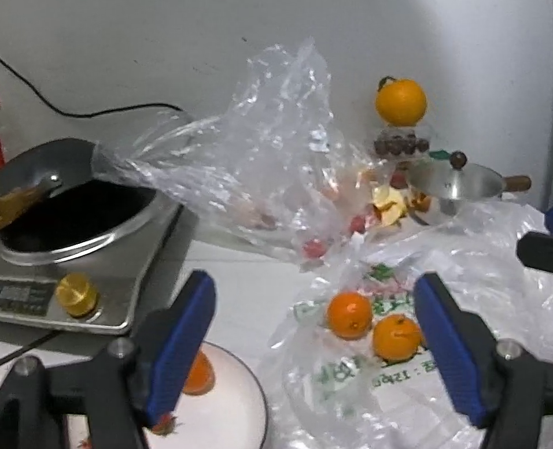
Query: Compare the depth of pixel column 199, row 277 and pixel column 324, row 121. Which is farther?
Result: Pixel column 324, row 121.
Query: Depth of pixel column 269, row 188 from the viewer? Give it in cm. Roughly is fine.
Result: 45 cm.
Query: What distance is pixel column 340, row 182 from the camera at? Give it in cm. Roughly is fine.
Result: 47 cm.
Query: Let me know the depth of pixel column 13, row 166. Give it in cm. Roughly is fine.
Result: 44 cm.
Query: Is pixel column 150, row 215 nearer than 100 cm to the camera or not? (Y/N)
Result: Y.
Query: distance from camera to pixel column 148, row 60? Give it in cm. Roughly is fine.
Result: 62 cm.
